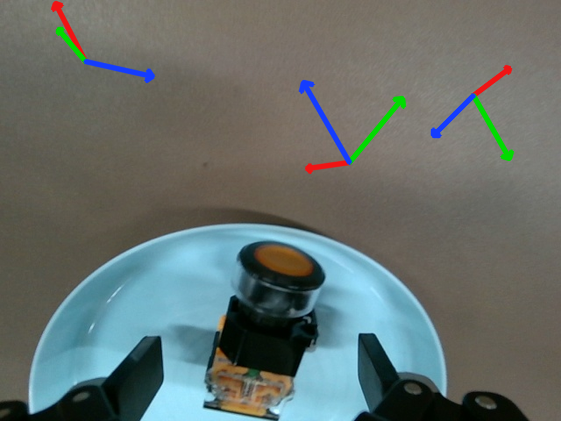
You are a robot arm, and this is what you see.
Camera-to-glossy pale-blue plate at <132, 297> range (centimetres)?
15.3

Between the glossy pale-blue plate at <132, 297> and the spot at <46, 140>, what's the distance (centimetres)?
7.5

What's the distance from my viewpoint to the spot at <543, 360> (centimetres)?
17.9

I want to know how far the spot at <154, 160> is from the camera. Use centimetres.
13.9

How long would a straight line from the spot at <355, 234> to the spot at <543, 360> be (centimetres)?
12.9

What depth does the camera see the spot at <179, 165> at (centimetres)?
14.0

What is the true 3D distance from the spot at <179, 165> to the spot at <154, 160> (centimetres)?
1.0

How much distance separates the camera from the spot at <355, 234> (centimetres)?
15.3

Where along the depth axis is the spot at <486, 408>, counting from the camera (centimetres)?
9.3

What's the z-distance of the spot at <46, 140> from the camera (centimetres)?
13.5

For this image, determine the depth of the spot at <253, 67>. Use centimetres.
13.1

